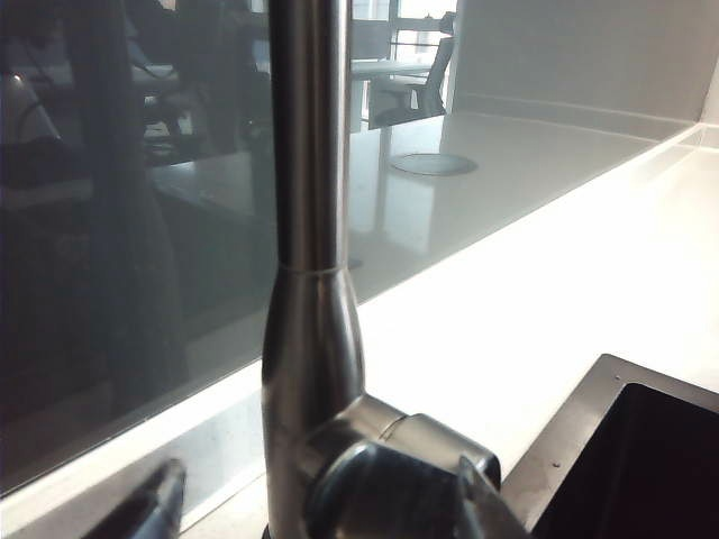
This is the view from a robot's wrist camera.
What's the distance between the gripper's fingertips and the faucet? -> 8.5 centimetres
